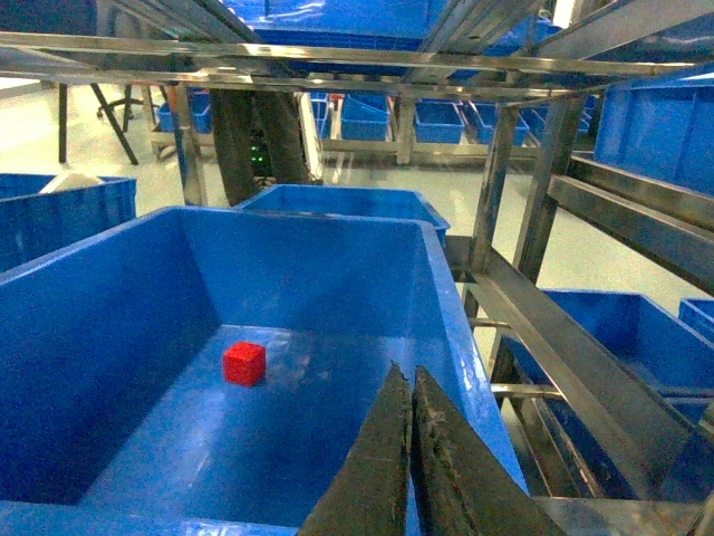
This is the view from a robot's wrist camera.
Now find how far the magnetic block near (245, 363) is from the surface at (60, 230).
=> Best guess: 52 cm.
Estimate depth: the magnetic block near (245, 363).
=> 50 cm.
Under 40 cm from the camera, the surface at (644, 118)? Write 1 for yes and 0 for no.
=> 0
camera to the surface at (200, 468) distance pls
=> Maybe 40 cm.
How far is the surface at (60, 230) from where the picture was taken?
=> The depth is 78 cm.
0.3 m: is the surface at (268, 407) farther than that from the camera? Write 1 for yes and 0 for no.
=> 1
